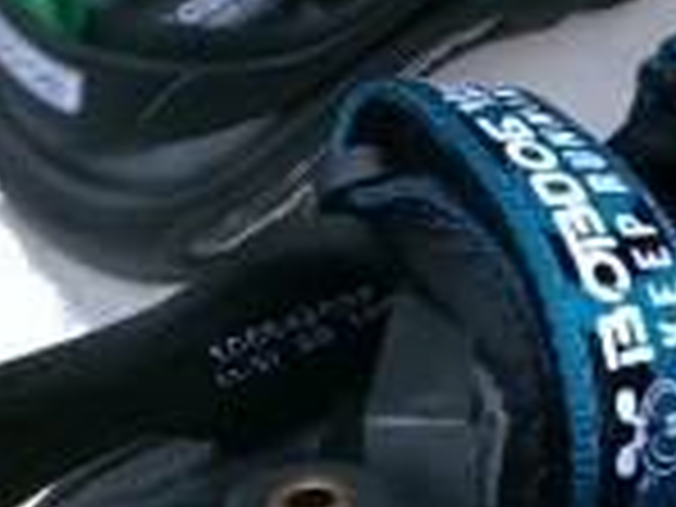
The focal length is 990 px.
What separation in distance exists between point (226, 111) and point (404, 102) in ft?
0.24

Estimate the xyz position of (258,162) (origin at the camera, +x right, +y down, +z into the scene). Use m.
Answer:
(-0.014, -0.017, 0.188)

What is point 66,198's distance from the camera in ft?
0.64

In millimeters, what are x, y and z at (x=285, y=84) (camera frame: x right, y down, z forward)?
(-8, -28, 167)

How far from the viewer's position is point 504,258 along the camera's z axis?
0.09m

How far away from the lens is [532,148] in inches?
3.56

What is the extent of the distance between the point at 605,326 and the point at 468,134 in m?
0.02

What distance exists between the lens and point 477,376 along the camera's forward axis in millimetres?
83

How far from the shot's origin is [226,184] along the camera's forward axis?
0.19m

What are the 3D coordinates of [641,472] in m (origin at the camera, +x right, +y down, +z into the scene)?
(0.026, 0.019, 0.081)

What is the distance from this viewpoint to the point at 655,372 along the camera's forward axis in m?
0.08

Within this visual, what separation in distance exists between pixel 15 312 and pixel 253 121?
2.88 inches

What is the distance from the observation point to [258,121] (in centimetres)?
18.4

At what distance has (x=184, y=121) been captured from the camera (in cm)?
16.4

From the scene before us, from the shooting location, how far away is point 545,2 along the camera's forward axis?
0.20m

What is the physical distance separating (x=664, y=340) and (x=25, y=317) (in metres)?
0.16

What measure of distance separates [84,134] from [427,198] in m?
0.08
